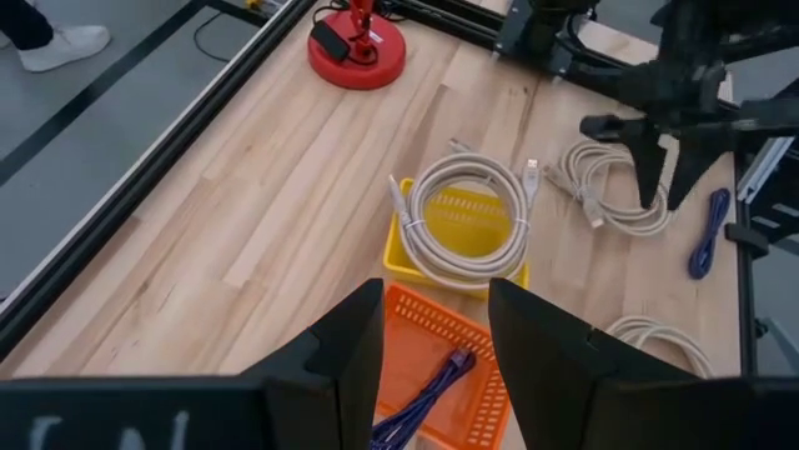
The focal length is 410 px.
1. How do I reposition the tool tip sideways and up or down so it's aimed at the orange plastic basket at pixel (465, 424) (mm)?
Right by 51 mm, then down by 263 mm
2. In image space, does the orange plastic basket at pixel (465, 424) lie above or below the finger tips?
Below
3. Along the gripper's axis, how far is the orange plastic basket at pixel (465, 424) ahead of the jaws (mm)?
Approximately 214 mm
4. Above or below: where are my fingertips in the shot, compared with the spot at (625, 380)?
Above
